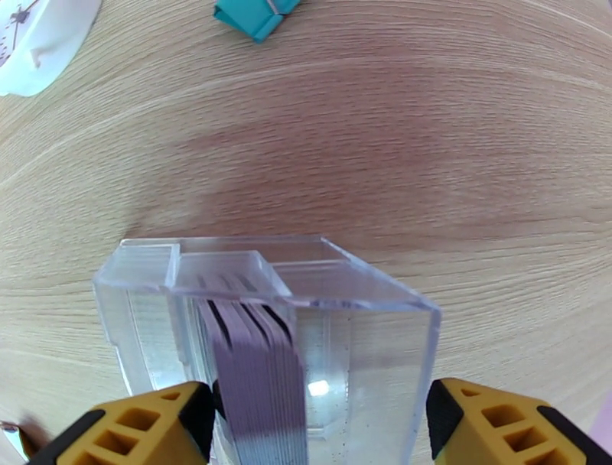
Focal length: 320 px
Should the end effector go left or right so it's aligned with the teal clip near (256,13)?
Left, I think.
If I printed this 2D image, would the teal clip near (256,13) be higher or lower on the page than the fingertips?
In the 2D image, the teal clip near (256,13) appears higher than the fingertips.
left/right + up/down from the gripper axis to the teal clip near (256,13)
Go 25 mm left and 117 mm up.
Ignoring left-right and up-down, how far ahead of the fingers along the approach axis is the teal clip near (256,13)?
69 mm more.
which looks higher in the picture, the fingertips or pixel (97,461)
The fingertips are higher in the picture.
